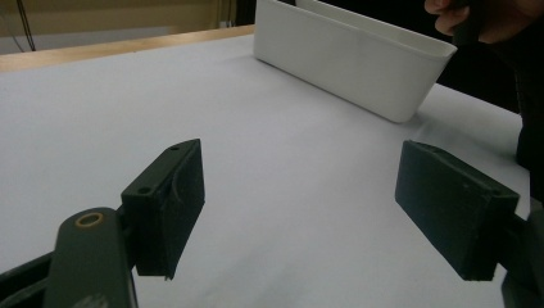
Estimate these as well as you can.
Input: Report the depth value at the spot at column 426, row 111. Tell me briefly.
Output: Maybe 41.2 cm.
Input: Estimate how far the white bin seen at column 347, row 58 lies from the spot at column 148, row 173 in the physical scene. Tell me briefly.
Output: About 33.8 cm.
Input: Is the white bin seen at column 347, row 58 nearer than 20 cm to the camera or not?
Output: no
Input: please estimate depth for the spot at column 117, row 176
Tell me briefly.
Output: About 21.5 cm from the camera.
Input: Which has the lower depth value, the spot at column 187, row 148 or the spot at column 439, row 86? Tell me briefly.
Output: Should be the spot at column 187, row 148.
Input: Length of the straight line joining the spot at column 426, row 111 and the spot at column 187, row 148? Tell me briefly.
Output: Close to 41.8 cm.
Input: From this vantage point, how far off is the spot at column 148, row 173? Answer in a sentence.
Output: It's 7.2 cm away.
